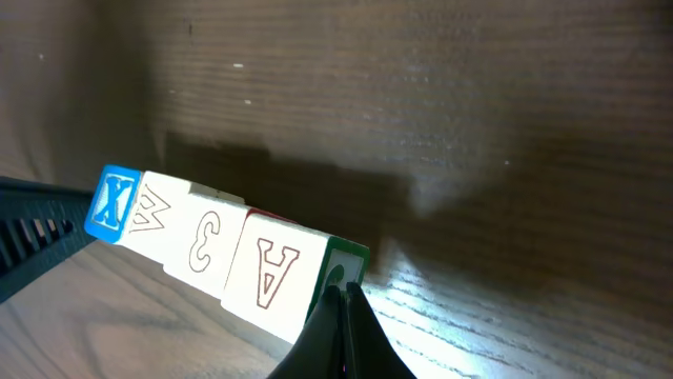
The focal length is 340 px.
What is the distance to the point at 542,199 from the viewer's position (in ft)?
0.338

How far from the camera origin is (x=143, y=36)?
18.2cm

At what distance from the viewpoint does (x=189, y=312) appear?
0.170 meters

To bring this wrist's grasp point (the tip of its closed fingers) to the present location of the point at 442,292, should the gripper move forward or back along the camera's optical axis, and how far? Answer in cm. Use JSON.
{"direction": "forward", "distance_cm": 2.2}

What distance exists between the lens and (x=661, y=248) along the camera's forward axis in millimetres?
91

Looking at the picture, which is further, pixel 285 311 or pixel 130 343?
pixel 130 343

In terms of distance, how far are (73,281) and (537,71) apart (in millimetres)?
272

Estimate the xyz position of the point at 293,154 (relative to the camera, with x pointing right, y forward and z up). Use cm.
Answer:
(-1.6, 14.1, 1.4)

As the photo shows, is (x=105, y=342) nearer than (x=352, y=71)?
No

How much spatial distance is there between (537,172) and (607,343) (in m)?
0.052

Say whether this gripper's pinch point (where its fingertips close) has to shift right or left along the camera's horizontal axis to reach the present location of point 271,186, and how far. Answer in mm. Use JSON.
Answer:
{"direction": "left", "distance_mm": 26}

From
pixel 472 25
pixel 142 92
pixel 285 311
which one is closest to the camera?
pixel 285 311

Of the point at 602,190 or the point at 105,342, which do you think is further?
the point at 105,342

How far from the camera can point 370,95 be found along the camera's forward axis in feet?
0.415

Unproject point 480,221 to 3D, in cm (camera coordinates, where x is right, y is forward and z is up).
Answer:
(4.8, 11.1, -1.1)

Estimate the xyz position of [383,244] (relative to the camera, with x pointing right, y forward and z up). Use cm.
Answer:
(1.8, 12.5, -2.1)

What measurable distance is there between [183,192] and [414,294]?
9.0 centimetres

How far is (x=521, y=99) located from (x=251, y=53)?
10.9 centimetres

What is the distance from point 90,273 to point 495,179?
0.230 metres

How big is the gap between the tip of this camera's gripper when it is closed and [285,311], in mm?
14

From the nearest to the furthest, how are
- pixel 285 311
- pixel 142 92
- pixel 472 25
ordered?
pixel 285 311 → pixel 472 25 → pixel 142 92

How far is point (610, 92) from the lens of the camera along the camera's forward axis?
0.095 m

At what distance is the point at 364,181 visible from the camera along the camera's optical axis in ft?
0.420

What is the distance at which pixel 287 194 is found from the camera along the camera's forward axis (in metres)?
0.143

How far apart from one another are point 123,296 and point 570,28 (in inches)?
9.36

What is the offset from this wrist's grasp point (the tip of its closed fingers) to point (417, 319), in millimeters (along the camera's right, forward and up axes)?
(30, 25, -12)

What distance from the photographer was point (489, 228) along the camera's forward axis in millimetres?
110
